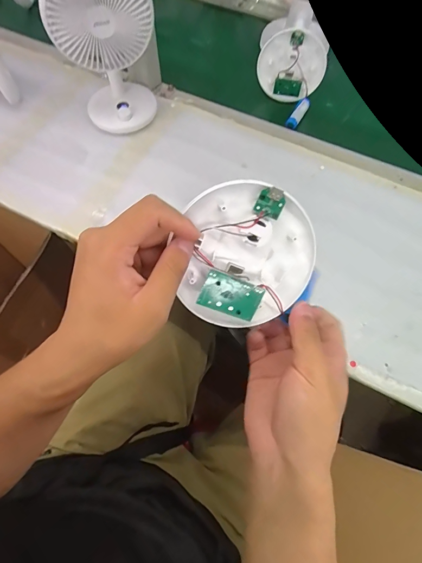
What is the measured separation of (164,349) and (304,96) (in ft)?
1.626

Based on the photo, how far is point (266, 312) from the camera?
0.865ft

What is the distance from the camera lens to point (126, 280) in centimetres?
20.8

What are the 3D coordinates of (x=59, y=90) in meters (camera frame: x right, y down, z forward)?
(-0.267, -0.337, 0.588)

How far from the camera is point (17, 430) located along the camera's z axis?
24.9 centimetres

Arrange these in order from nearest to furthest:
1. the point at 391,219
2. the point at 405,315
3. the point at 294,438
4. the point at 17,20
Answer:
the point at 294,438 < the point at 405,315 < the point at 391,219 < the point at 17,20

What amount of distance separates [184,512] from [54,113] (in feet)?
2.006

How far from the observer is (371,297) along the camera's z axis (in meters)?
0.417

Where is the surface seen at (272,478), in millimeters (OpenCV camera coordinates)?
(43, 139, 236)

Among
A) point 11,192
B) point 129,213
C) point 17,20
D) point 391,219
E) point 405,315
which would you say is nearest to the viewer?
point 129,213

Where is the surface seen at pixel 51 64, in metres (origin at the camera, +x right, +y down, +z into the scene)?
(-0.305, -0.417, 0.639)

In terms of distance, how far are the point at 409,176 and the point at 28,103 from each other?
2.139 ft

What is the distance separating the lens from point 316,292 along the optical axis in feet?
1.367

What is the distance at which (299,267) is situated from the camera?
10.14 inches

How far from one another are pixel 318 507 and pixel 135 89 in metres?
0.615

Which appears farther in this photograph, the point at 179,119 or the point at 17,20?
the point at 17,20

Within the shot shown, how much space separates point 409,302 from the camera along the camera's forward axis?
16.27 inches

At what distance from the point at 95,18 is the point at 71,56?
0.060 metres

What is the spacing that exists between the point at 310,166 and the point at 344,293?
20.9 cm

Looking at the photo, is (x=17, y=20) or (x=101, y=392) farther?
(x=17, y=20)

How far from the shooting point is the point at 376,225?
0.452 meters

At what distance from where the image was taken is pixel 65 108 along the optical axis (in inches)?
21.51

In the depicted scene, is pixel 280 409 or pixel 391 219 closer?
pixel 280 409
